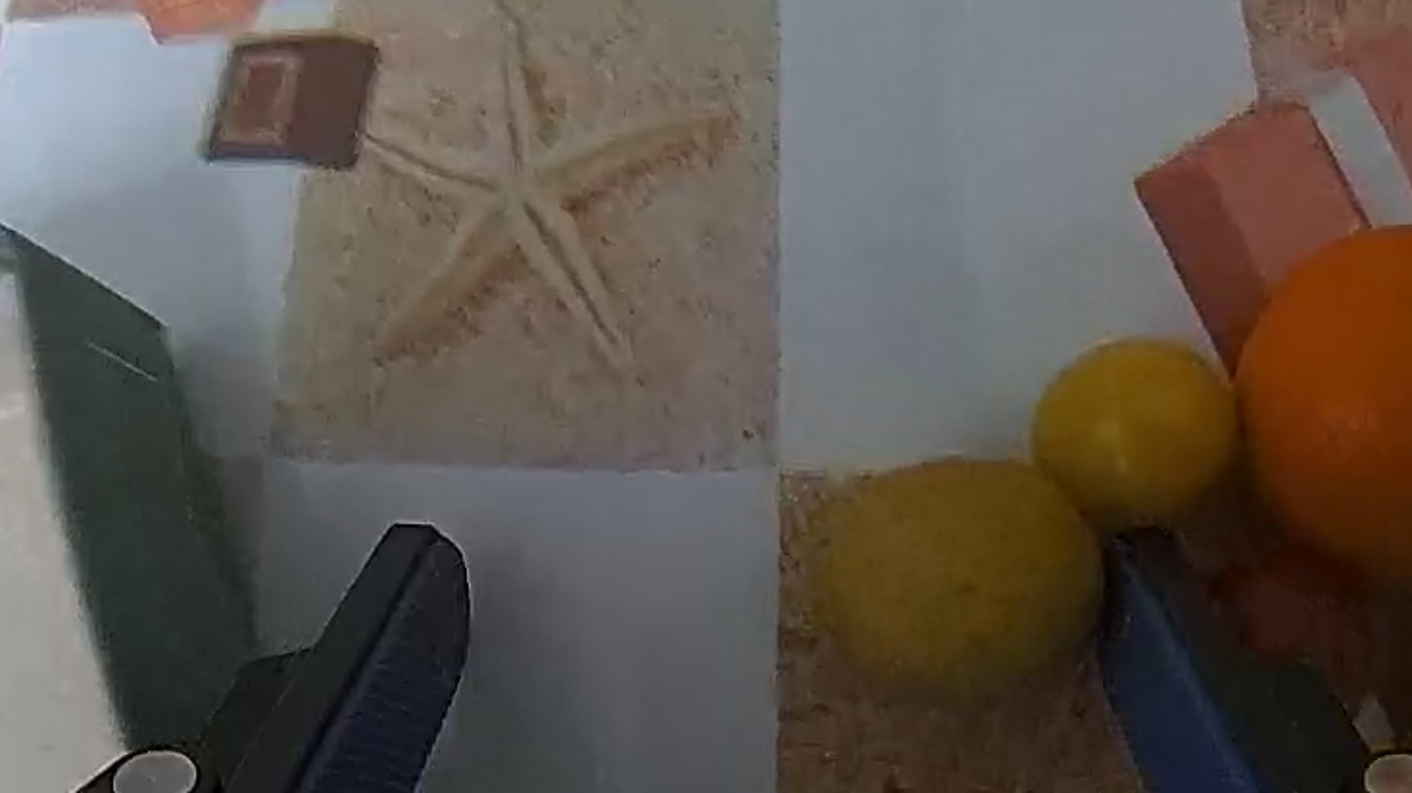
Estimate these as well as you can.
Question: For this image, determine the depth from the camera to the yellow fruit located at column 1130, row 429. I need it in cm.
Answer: Around 11.4 centimeters.

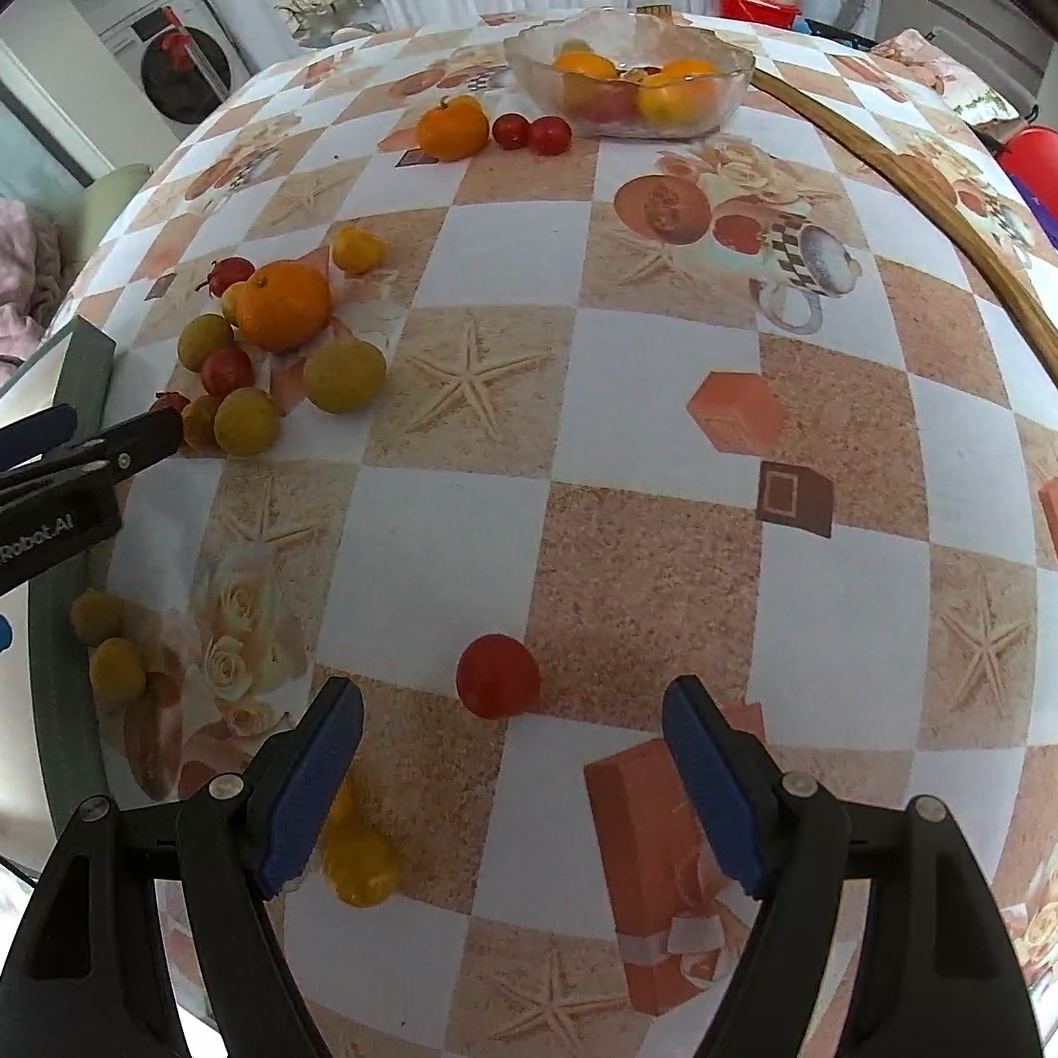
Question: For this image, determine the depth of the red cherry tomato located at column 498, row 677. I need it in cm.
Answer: Around 11.9 centimeters.

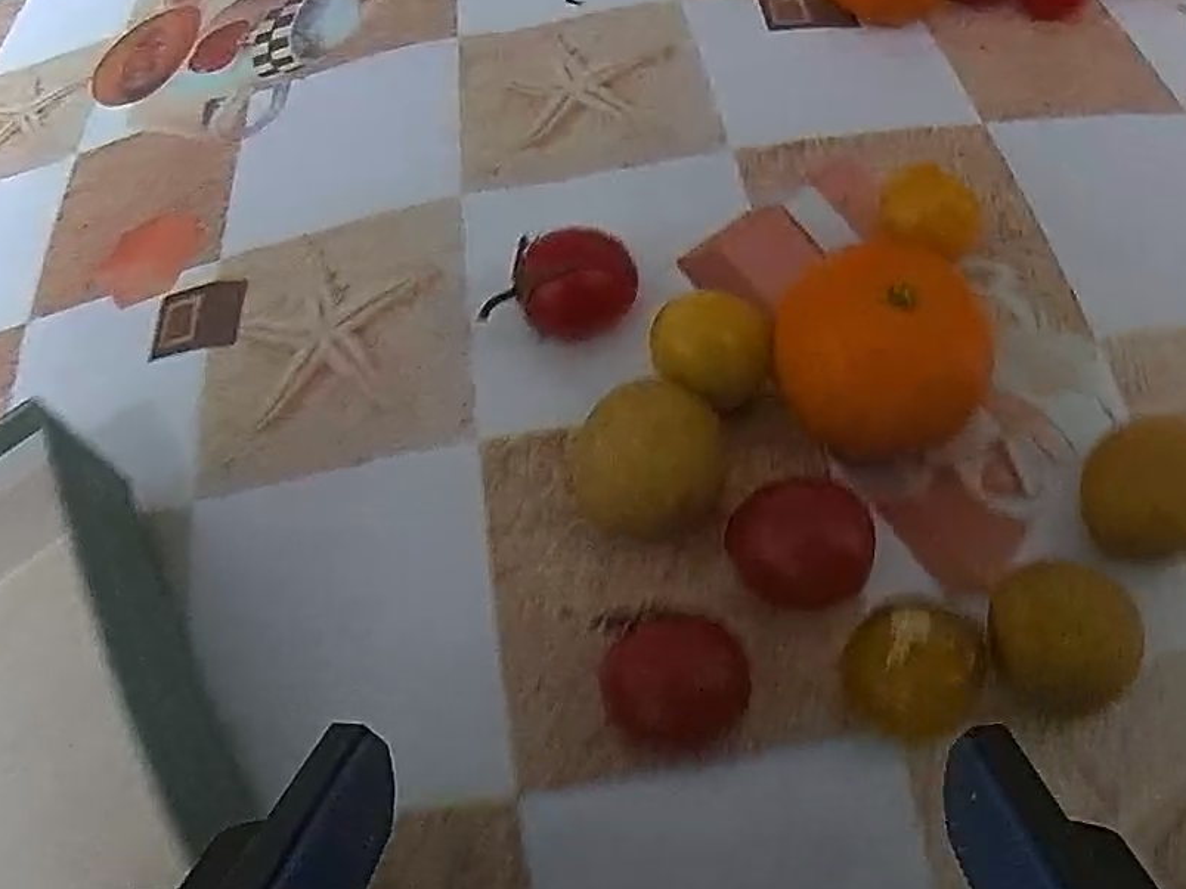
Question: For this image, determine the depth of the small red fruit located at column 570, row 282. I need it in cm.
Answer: Around 16.4 centimeters.

